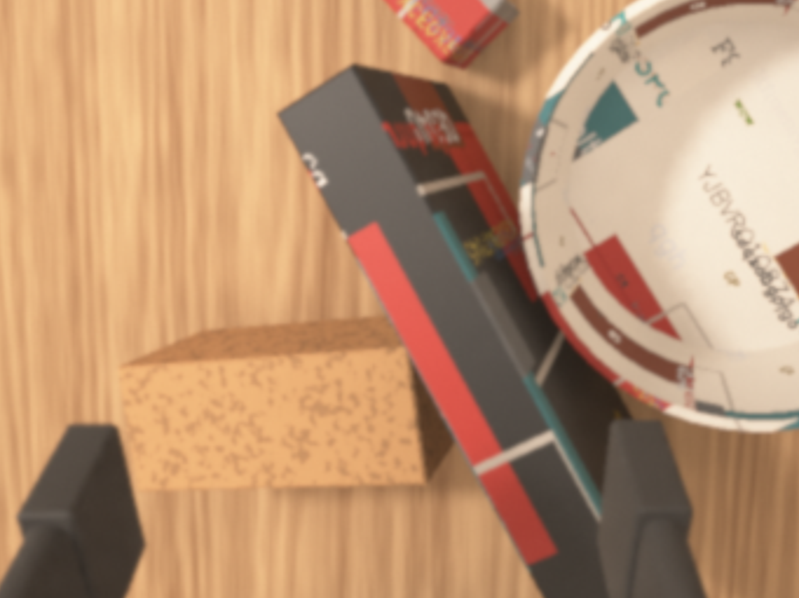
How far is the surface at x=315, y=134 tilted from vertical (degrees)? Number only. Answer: 90
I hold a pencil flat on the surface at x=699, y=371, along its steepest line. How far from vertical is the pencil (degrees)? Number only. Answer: 6
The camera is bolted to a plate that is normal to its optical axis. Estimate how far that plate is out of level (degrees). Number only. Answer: 21
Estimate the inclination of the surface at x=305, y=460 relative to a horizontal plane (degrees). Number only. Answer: 0
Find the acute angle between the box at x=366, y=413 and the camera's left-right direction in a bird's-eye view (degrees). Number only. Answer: 8
